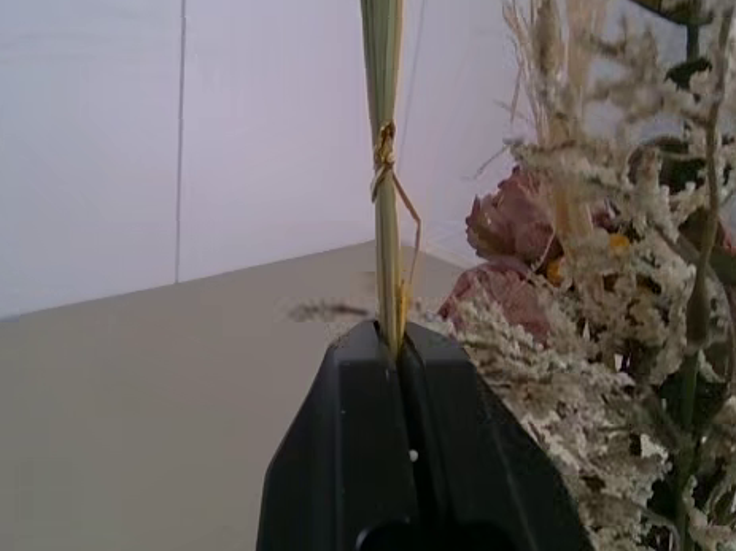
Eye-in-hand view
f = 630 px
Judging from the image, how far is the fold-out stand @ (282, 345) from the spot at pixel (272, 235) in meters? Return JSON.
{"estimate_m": null}
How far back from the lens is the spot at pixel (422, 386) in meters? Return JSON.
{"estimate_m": 0.076}
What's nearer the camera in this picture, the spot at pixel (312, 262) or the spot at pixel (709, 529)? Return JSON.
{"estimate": "spot at pixel (709, 529)"}
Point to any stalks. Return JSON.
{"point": [377, 105]}
